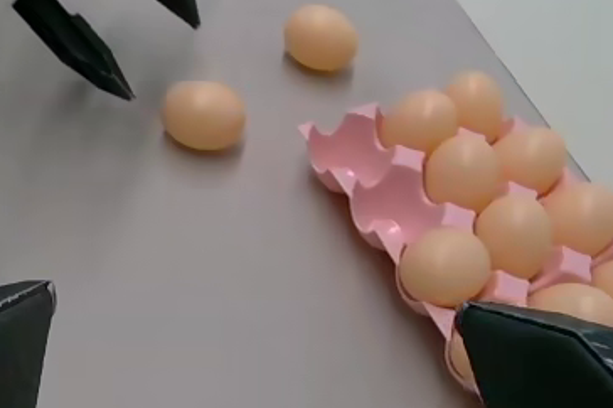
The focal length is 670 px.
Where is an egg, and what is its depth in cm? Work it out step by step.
Position in the image: (319, 34)
Opposite edges: (285, 38), (357, 38)
Size in pixels = 357 - 285 = 72 px
Real size: about 4.6 cm
Depth = focal length * real size / size in pixels = 670 * 4.6 / 72 = 42.8 cm
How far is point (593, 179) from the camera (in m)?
0.430
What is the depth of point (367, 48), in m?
0.467
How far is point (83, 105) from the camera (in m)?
0.394
